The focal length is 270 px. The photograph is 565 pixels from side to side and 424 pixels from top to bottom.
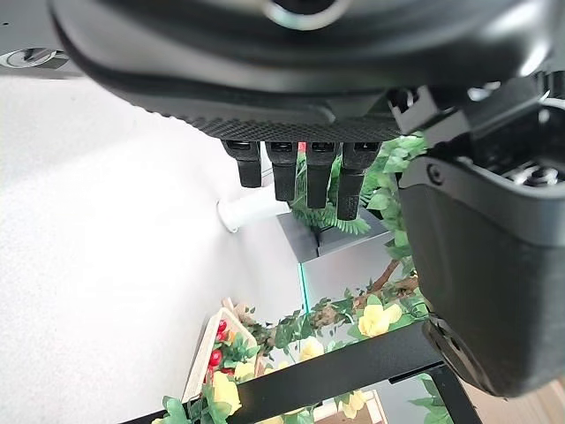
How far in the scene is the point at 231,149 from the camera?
4.62 inches

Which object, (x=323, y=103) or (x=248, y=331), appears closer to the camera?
(x=323, y=103)

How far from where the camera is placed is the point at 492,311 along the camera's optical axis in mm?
72

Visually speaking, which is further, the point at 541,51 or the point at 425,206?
the point at 425,206

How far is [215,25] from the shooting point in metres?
0.05

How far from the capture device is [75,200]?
80.4 centimetres

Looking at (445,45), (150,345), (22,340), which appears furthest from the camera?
(150,345)

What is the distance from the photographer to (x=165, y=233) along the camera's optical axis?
117.8cm

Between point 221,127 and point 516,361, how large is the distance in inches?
4.05

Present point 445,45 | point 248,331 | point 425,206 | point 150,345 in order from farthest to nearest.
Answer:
point 248,331
point 150,345
point 425,206
point 445,45

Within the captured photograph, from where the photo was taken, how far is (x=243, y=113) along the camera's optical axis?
0.197 feet

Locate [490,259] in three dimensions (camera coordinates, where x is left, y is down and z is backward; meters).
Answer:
(-0.048, 0.009, -0.066)

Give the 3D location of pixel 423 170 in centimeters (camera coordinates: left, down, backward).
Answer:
(-3.5, -1.4, -7.2)

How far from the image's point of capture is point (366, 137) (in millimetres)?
75

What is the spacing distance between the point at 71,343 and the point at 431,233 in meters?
0.86

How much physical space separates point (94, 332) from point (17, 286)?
0.704 feet

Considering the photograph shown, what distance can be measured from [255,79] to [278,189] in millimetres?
136

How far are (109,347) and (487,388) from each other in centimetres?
91.2

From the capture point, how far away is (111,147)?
1047 millimetres

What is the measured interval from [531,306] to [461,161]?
3.9cm

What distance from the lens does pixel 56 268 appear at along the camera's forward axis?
0.68 metres

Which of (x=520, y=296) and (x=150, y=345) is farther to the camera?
(x=150, y=345)

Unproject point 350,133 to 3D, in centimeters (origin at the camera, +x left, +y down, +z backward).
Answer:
(-1.5, -2.4, -7.4)
